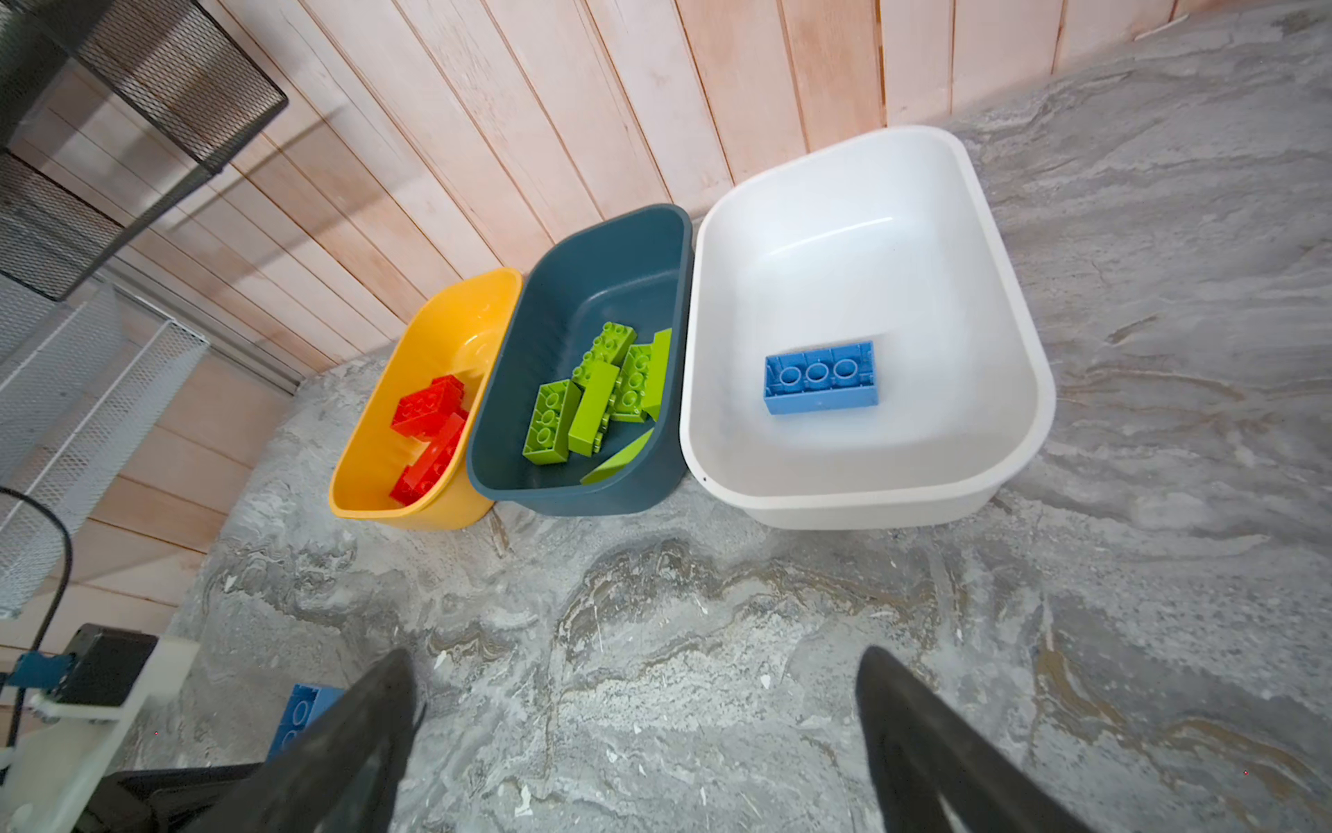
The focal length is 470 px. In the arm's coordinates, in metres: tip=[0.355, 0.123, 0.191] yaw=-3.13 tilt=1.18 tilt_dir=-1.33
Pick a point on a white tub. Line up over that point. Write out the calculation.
White tub: at (864, 216)
Going straight down, the gripper lands at: (822, 746)
Offset right in the picture ≈ 0.106 m
Offset up in the picture ≈ 0.305 m
Picture right, in the arm's axes = (cos(yaw), sin(yaw)) = (cos(-3.13), sin(-3.13)) = (-1.000, -0.012)
Picture up, in the arm's axes = (-sin(yaw), cos(yaw)) = (0.012, -1.000)
Move = offset right × picture right + offset up × picture up = 0.106 × (-1.000, -0.012) + 0.305 × (0.012, -1.000) = (-0.102, -0.306) m
Target = tip + move = (0.355, 0.123) + (-0.102, -0.306) = (0.253, -0.183) m
Distance to move = √((-0.102)² + (-0.306)²) = 0.323 m
Lined up before moving (within 0.02 m)? 0.323 ≥ 0.02, so no
